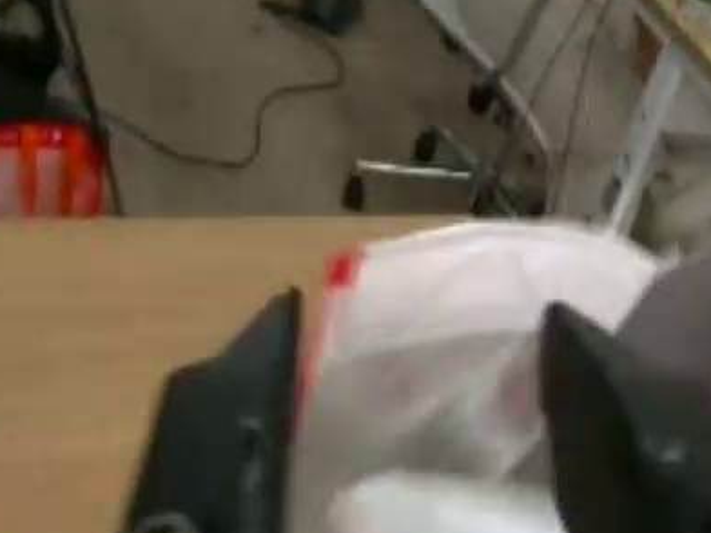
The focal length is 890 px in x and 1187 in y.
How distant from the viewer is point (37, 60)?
2090 mm

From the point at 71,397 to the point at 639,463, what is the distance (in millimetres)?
489

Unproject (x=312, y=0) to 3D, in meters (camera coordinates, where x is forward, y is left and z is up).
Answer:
(2.940, 0.138, 0.643)

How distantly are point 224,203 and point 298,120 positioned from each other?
1.431ft

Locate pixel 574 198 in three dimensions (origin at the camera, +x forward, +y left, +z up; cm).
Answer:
(170.6, -41.8, 9.5)

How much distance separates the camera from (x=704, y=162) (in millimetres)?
1864

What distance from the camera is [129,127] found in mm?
2241

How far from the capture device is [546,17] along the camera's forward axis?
1.764m

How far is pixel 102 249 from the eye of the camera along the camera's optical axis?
2.080 feet

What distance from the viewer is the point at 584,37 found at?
169.5cm

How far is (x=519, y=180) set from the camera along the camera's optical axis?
7.108 feet

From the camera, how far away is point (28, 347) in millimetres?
553

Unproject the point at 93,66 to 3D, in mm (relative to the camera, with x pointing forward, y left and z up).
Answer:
(2367, 691, 393)

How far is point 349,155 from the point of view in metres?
2.492
